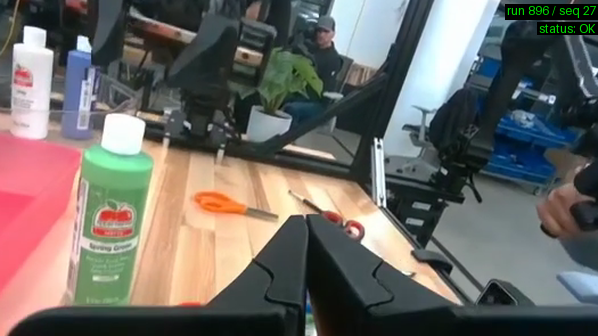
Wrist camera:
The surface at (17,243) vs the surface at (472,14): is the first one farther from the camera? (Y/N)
N
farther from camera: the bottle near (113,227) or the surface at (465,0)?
The surface at (465,0)
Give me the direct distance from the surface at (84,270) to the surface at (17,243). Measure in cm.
7.3 cm
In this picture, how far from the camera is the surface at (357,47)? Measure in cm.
403.0 cm
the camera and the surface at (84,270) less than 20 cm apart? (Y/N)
N
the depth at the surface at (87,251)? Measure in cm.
26.1 cm
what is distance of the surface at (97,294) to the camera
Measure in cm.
27.3 cm
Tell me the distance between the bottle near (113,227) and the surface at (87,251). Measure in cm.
2.8 cm
